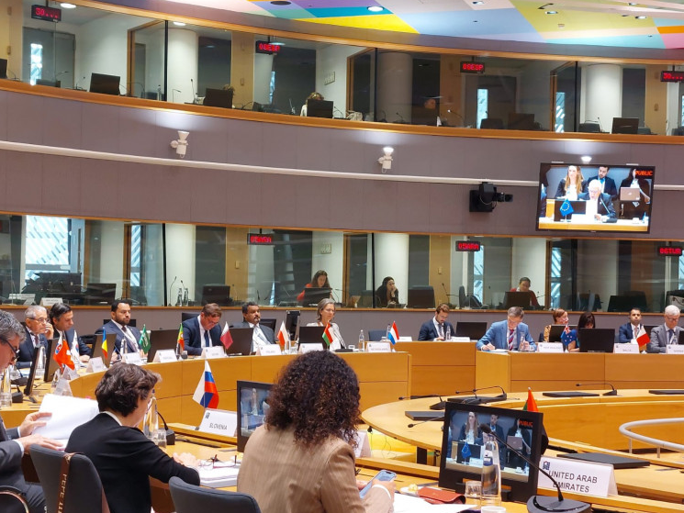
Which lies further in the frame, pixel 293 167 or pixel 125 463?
pixel 293 167

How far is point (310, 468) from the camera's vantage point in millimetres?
2572

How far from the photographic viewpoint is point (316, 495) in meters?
2.56

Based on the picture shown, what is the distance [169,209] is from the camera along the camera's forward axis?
1198 cm

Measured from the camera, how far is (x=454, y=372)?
10.5m

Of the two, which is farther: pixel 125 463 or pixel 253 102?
pixel 253 102

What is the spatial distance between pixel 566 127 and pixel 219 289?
596cm

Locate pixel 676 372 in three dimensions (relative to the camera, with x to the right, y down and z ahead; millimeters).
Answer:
(3324, 1151, 8830)

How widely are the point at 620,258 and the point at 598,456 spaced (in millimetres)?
10348

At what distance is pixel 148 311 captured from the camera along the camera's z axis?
1166 cm

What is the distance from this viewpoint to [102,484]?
3064mm

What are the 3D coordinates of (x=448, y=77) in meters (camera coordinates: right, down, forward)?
(1.64, -2.75, 13.77)

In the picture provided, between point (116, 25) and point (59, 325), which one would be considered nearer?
point (59, 325)

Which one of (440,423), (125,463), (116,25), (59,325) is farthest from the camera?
(116,25)

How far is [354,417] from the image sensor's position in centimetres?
274

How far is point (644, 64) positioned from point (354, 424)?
12.9 meters

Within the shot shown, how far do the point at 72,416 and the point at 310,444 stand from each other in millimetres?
1547

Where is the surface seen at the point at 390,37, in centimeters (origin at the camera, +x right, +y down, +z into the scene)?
(74, -335, 1369)

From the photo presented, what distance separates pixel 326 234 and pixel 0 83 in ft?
15.9

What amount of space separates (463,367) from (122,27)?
636cm

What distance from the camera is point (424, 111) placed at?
13.6m

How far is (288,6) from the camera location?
12555mm

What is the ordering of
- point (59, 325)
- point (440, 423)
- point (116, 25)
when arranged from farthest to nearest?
point (116, 25) → point (59, 325) → point (440, 423)
